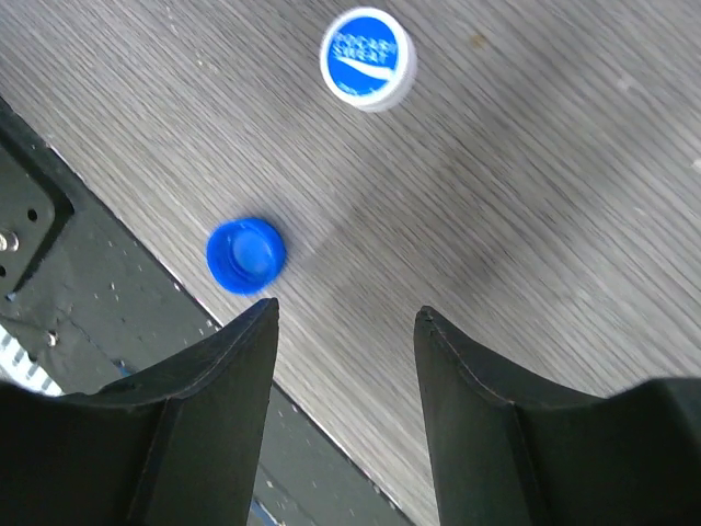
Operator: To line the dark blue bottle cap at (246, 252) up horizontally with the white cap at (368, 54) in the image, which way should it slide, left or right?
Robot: right
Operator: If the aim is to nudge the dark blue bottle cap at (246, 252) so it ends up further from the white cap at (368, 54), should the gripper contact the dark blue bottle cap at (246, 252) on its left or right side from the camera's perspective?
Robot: right
